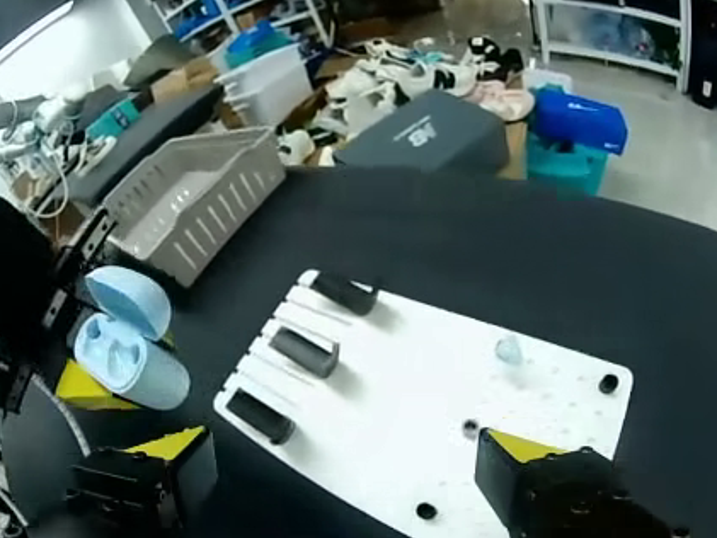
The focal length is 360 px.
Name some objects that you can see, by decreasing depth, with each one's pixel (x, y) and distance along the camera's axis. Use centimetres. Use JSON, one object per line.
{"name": "blue plastic bin", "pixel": [247, 46], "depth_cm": 198.0}
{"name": "blue plastic bin", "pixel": [559, 116], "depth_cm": 92.3}
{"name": "blue plastic bin", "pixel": [581, 169], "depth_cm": 90.9}
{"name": "dark gray box", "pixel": [441, 131], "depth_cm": 64.7}
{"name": "gray plastic basket", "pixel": [177, 206], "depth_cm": 57.6}

